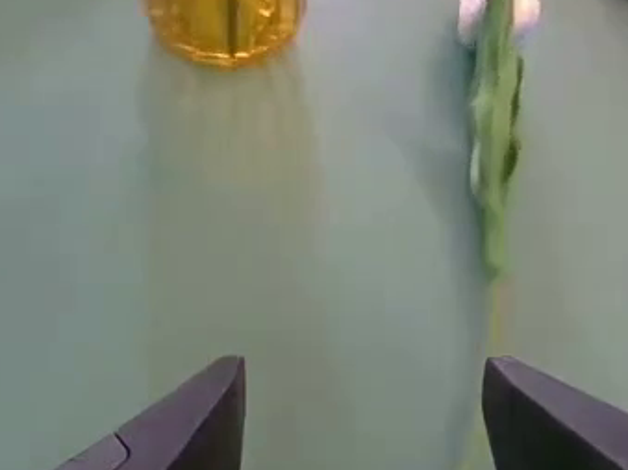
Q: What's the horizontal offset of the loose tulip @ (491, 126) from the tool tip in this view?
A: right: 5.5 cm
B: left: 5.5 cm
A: A
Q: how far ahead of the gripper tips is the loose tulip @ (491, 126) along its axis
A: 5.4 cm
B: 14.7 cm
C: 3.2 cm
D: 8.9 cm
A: B
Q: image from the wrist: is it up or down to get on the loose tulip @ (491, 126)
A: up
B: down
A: A
